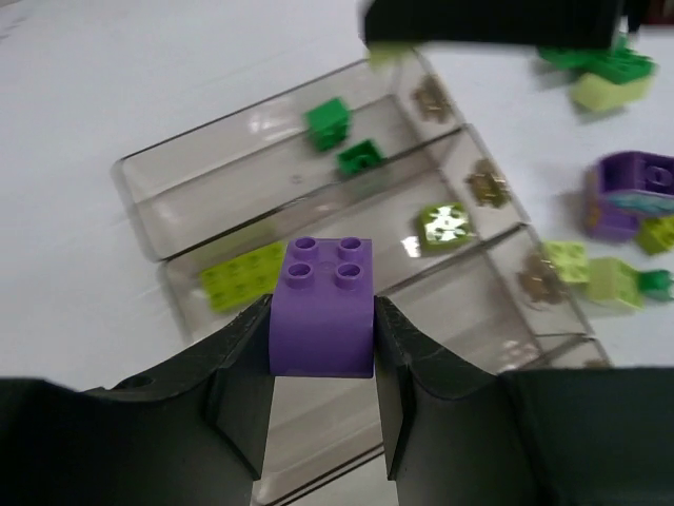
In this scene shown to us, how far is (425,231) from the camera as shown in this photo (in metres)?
0.32

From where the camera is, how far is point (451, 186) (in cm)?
33.5

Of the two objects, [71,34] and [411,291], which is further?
[71,34]

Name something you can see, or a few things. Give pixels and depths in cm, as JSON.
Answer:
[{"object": "purple brick", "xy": [322, 306], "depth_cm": 12.3}, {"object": "flat yellow-green plate", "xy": [240, 279], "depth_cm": 28.9}, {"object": "tray", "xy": [135, 195], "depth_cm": 30.1}, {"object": "yellow-green brick", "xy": [442, 225], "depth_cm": 32.0}]

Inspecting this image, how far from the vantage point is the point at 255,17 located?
36.5cm

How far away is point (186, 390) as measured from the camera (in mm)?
67

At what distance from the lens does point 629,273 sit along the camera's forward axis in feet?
1.01

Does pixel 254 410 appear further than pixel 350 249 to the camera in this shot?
No

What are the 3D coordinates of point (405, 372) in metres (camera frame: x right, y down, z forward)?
(0.013, 0.022, 0.079)

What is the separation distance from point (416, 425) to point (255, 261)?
23.9cm

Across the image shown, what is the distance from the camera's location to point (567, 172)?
345 millimetres

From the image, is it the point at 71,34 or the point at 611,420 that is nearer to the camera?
the point at 611,420

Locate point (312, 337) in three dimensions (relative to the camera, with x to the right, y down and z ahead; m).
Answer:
(-0.008, 0.023, 0.121)

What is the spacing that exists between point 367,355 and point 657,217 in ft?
1.03

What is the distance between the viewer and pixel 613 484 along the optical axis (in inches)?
1.11

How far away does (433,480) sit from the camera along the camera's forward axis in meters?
0.06

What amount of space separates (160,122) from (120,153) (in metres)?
0.04

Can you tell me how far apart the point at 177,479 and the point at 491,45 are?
12.8 centimetres
